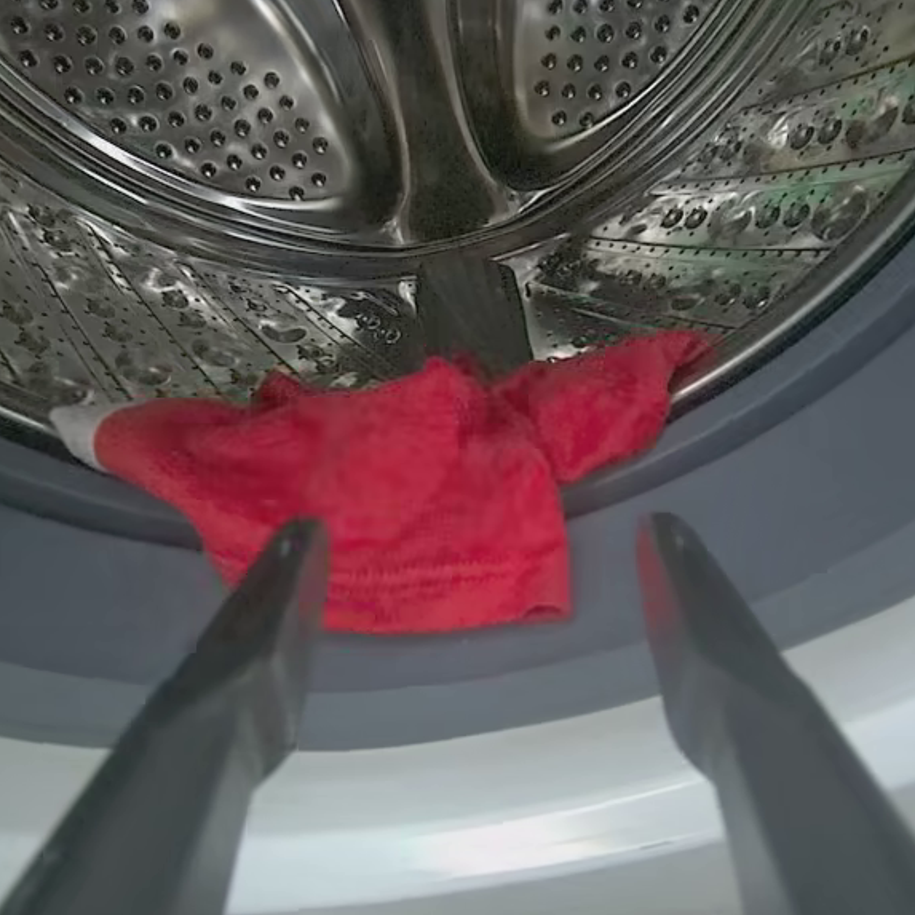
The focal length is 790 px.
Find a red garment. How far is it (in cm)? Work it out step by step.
Location: (428, 462)
Edge pixels: (380, 385), (406, 631)
Size in pixels = √((406 - 380)² + (631 - 385)²) = 247 px
Real size ≈ 6.7 cm
Depth = focal length × real size / size in pixels = 790 × 6.7 / 247 = 21.4 cm
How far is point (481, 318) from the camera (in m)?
0.489
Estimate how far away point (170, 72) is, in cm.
45.3
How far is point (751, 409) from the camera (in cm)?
22.3
